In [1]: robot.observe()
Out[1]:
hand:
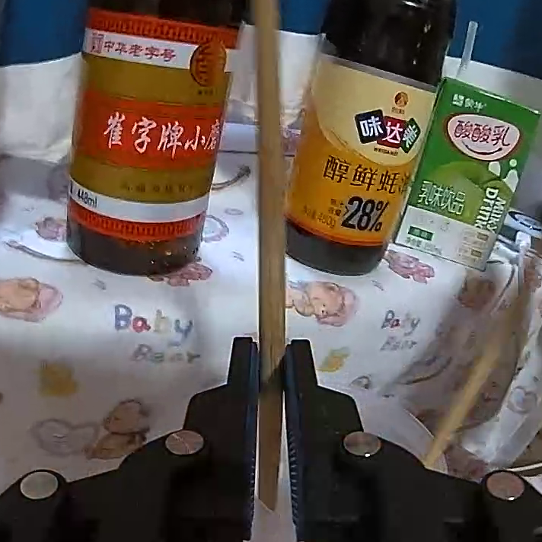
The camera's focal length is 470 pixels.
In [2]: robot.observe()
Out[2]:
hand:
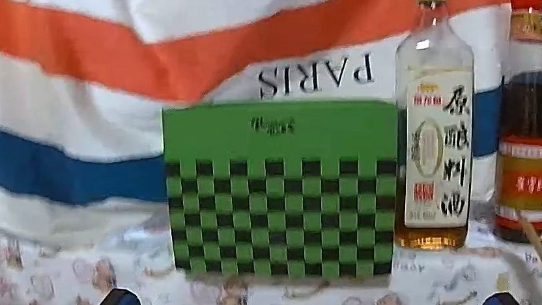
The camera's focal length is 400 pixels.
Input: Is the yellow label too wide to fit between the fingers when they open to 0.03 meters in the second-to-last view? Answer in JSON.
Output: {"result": true}
